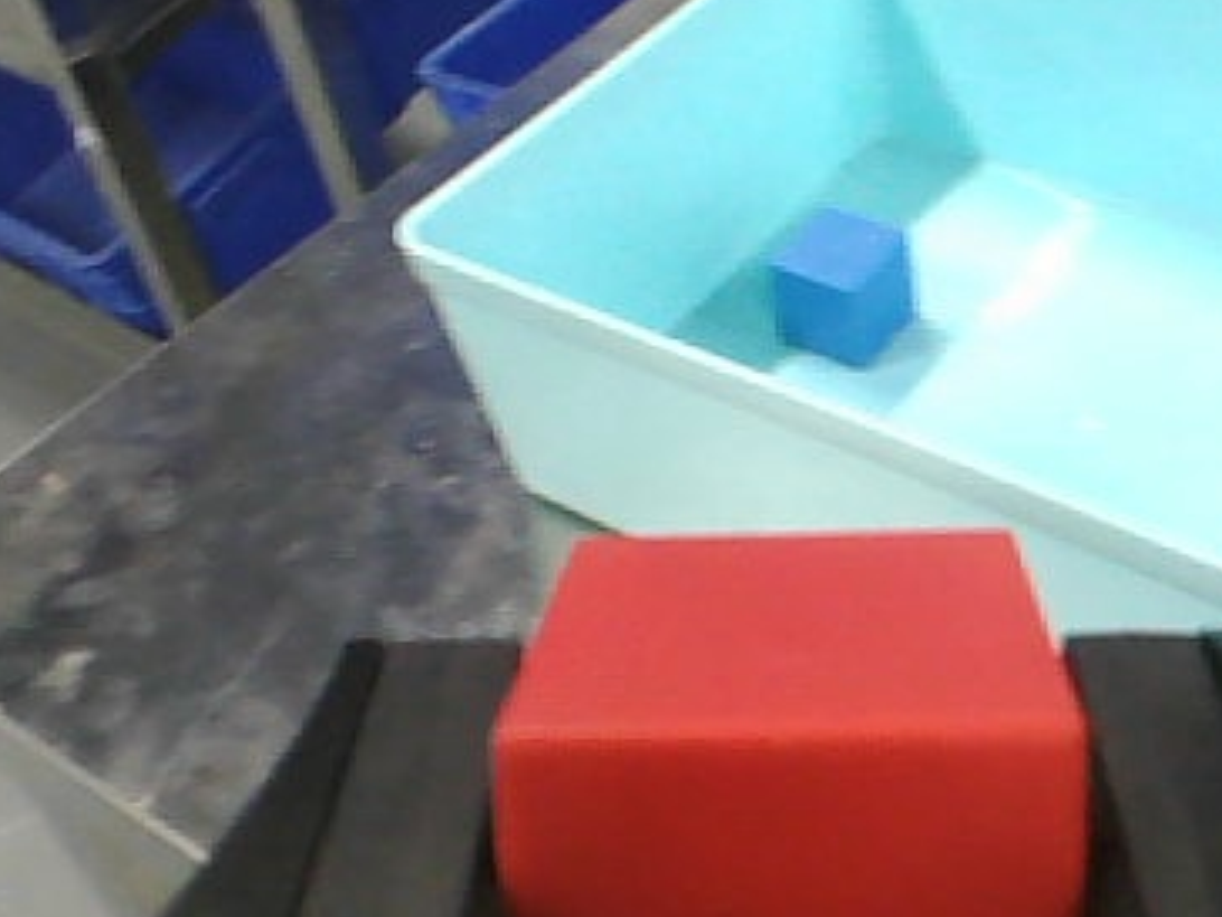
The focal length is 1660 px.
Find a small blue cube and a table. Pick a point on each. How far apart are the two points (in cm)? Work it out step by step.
Small blue cube: at (837, 290), depth ≈ 52.3 cm
Table: at (216, 518), depth ≈ 52.9 cm
Offset in the image plane ≈ 21.0 cm
Depth offset = 52.9 - 52.3 = 0.6 cm
Straight-line distance = √(offset in the image plane² + depth offset²) = √(21.0² + 0.6²) = 21.0 cm
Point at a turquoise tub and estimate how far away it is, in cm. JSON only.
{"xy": [683, 434], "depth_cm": 43.6}
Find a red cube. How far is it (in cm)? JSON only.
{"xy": [797, 841], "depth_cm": 9.4}
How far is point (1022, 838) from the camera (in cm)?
9.5
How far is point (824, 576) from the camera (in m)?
0.114
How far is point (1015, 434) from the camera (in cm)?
50.8
